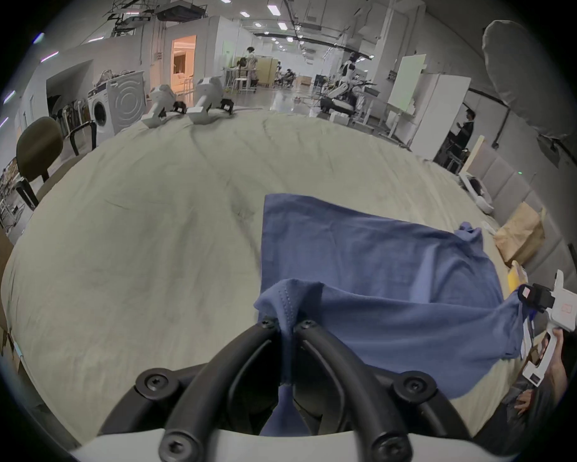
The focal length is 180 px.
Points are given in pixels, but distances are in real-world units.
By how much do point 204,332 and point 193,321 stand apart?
0.015 m

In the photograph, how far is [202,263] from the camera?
0.182 m

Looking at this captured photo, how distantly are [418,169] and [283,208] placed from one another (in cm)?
66.0

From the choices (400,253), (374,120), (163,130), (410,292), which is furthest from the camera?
(374,120)

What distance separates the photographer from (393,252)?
0.243 m

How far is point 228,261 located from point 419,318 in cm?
23.1

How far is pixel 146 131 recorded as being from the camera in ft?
1.444

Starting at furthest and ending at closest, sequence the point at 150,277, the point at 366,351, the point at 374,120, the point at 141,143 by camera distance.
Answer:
the point at 374,120 > the point at 141,143 > the point at 150,277 > the point at 366,351

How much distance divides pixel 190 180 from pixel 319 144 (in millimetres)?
373

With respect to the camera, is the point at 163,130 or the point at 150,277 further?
the point at 163,130

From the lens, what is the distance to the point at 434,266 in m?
0.230

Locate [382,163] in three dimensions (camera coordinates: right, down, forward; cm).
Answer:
(29.8, -21.5, 49.1)

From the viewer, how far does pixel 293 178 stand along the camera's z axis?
1.053 feet

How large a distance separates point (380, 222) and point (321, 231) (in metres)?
0.120

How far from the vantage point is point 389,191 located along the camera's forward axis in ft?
1.218

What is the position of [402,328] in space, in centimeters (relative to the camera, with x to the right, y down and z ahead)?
(12.4, 10.5, 15.0)

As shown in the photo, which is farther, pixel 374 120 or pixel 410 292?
pixel 374 120

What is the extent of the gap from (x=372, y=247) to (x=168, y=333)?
0.271 metres

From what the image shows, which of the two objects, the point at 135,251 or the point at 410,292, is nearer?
the point at 135,251

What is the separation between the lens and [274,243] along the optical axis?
211mm

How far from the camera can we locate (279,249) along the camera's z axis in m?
0.208

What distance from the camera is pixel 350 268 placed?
209mm

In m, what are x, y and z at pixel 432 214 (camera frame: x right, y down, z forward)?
(0.364, -0.044, 0.357)
